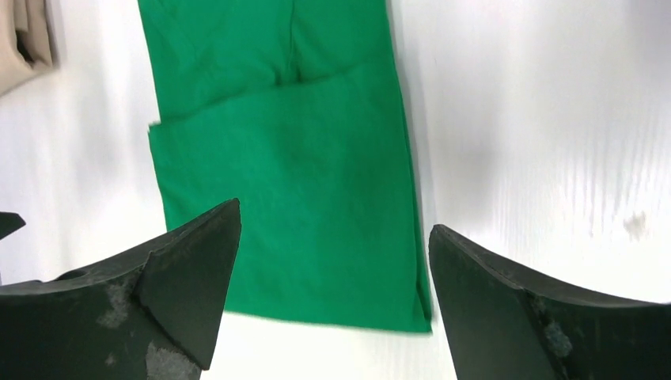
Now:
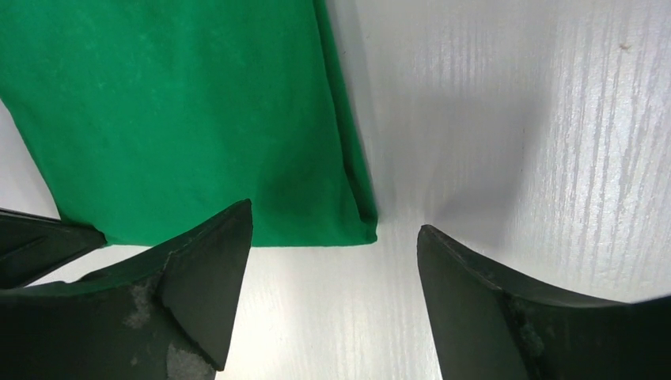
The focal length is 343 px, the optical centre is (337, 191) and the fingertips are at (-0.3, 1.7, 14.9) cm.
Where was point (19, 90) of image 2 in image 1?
[178, 192]
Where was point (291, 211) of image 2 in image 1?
[380, 308]
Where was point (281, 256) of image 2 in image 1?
[364, 340]
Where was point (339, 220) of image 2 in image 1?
[410, 315]
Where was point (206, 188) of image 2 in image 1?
[314, 283]
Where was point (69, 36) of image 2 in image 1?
[233, 168]
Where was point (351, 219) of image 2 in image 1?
[418, 316]
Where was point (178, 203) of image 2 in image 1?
[289, 291]
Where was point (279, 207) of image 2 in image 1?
[369, 301]
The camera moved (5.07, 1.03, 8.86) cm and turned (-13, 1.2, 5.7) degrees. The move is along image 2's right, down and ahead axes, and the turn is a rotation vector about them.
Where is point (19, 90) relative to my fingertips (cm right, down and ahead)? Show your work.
Same point in image 1: (178, 192)
Lens distortion: small
Corrected for the turn = (178, 192) rotated by (13, -1.2, -5.7) degrees = (163, 130)
Disparity in x = 163 − 19 = 144 px
Pixels from centre = 163 − 337 = -174 px
Depth = (focal length × move right − pixels from centre × move ahead) / disparity = (343 × 5.07 − (-174) × 8.86) / 144 = (1739.01 − (-1541.64)) / 144 = 3280.65 / 144 = 22.8 cm
Right of the camera ≈ -21.4 cm
Down from the camera ≈ -6.8 cm
From the fingertips = (right, down, depth) − fingertips = (-21.4, -6.8, 22.8) − (-0.3, 1.7, 14.9) = (-21.1, -8.5, 7.9) cm
If I closed now, would that point be between the fingertips? no
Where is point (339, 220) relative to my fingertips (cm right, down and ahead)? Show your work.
Same point in image 1: (410, 315)
Lens distortion: small
Corrected for the turn = (410, 315) rotated by (13, -1.2, -5.7) degrees = (407, 225)
Disparity in x = 407 − 339 = 68 px
Pixels from centre = 407 − 337 = 70 px
Depth = (focal length × move right − pixels from centre × move ahead) / disparity = (343 × 5.07 − 70 × 8.86) / 68 = (1739.01 − 620.2) / 68 = 1118.81 / 68 = 16.5 cm
Right of the camera = (x − centre x) × depth / focal length = (339 − 337) × 16.5 / 343 = 0.1 cm
Down from the camera = (y − centre y) × depth / focal length = (220 − 191) × 16.5 / 343 = 1.4 cm
From the fingertips = (right, down, depth) − fingertips = (0.1, 1.4, 16.5) − (-0.3, 1.7, 14.9) = (0.4, -0.3, 1.6) cm
If I closed now, would that point be between the fingertips? maybe
